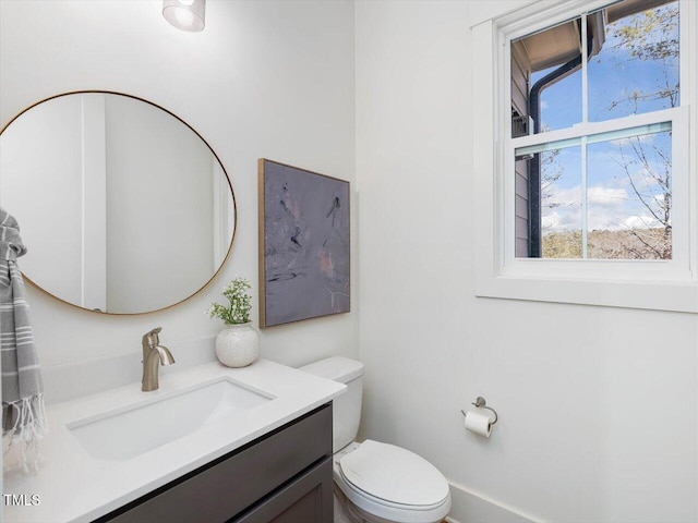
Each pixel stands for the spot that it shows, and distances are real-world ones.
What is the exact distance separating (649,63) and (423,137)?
872 millimetres

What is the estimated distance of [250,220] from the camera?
1.45 m

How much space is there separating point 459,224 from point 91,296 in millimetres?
1424

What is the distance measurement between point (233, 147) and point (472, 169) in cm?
103

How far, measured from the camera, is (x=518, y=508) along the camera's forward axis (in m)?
1.51

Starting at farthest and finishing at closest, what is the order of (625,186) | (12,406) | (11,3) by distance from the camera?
(625,186) → (11,3) → (12,406)

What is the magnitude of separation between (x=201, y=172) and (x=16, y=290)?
2.40ft

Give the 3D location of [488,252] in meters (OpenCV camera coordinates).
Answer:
(0.61, -0.04, 1.53)

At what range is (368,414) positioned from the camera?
1.98m

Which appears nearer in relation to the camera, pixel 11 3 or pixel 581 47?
pixel 11 3

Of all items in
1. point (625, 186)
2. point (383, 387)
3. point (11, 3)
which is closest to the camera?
point (11, 3)

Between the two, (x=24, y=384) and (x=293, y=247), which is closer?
(x=24, y=384)

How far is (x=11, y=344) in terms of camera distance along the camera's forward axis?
2.11 ft

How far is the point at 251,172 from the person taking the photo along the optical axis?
4.75ft

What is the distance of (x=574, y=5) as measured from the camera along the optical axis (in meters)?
1.40

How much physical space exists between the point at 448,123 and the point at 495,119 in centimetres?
21

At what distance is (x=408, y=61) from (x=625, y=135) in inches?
40.3

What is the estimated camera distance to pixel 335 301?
5.98ft

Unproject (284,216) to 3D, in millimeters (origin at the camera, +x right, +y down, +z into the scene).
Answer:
(-286, -199, 1551)

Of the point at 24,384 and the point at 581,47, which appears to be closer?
the point at 24,384

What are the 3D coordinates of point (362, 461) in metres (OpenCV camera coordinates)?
(0.06, 0.83, 1.45)

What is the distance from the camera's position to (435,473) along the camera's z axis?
1.37 metres

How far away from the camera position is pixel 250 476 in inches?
32.5
